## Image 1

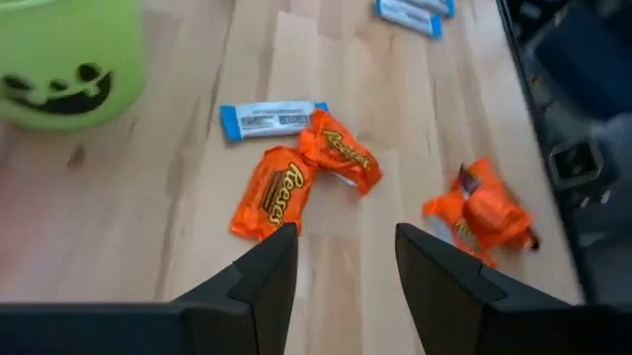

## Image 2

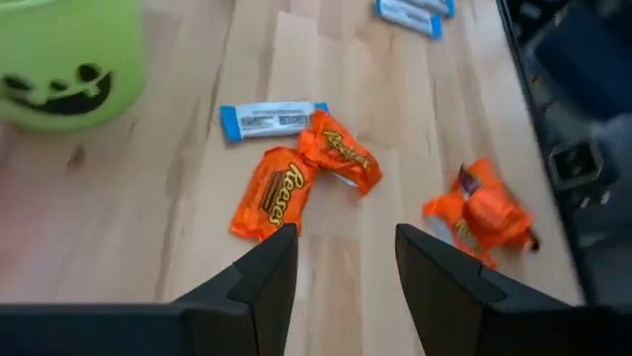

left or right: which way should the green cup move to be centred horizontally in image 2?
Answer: right
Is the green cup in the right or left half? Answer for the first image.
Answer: left
